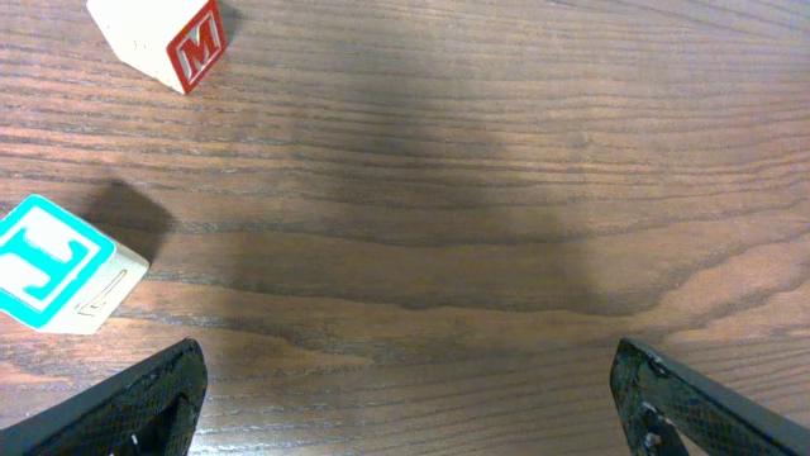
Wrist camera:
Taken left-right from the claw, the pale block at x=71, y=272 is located 9.5 centimetres left.
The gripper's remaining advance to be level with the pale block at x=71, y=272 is 2.8 centimetres.
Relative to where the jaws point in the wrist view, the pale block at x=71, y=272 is 1.0 centimetres up.
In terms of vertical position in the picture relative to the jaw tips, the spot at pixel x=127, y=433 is further down.
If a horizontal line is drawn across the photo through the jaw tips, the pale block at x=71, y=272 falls above it.
